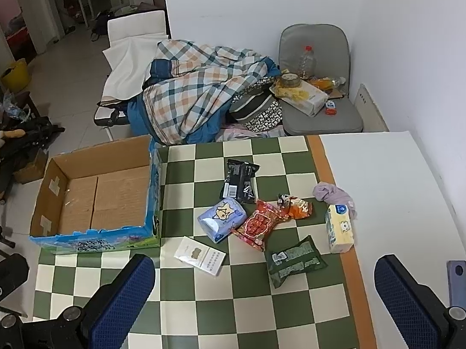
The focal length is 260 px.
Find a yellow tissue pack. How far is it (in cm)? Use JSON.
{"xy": [339, 228], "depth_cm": 57.2}
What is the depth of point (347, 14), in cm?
115.5
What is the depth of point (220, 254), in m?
0.56
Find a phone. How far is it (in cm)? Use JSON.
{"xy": [458, 283], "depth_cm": 53.0}
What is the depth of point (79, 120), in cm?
189.8
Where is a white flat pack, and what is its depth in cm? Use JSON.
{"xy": [200, 255], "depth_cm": 56.0}
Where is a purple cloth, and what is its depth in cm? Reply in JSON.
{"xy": [332, 194], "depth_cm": 65.0}
